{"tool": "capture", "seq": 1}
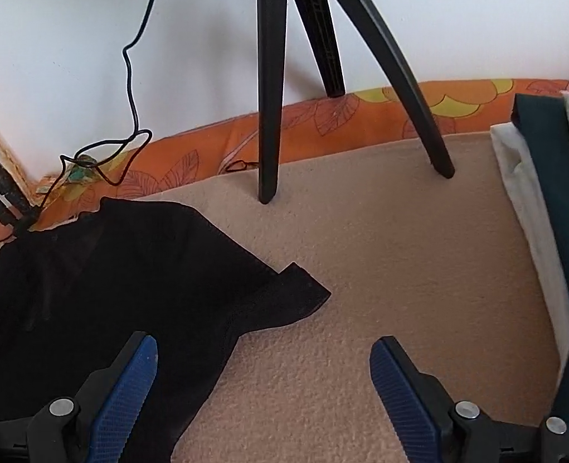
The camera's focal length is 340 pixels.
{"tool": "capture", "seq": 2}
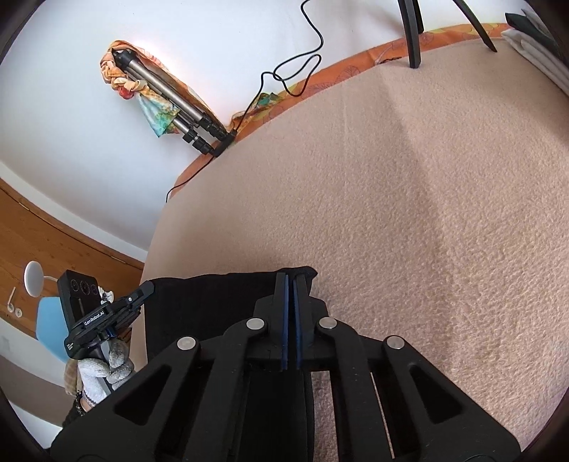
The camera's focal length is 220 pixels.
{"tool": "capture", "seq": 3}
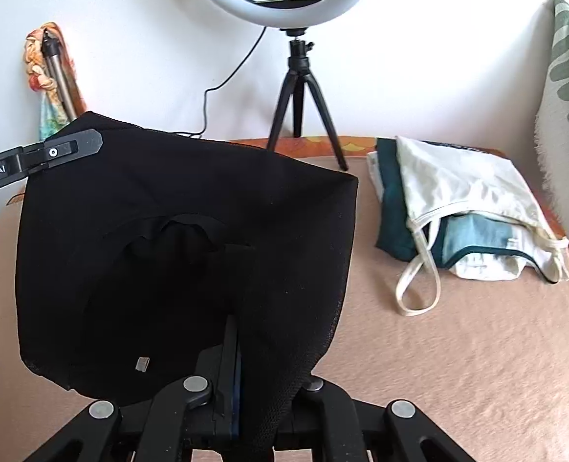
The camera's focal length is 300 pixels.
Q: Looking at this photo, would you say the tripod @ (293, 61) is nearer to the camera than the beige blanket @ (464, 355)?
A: no
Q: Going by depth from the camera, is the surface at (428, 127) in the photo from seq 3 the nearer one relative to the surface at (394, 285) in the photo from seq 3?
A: no
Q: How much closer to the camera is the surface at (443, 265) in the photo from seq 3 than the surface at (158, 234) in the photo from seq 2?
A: 19.6 cm
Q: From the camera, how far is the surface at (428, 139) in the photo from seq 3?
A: 54.7 cm
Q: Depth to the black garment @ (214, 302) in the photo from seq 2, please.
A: 19.3 cm
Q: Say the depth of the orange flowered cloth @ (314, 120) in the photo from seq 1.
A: 28.4 cm
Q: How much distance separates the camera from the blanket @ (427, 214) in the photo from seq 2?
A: 11.4 cm
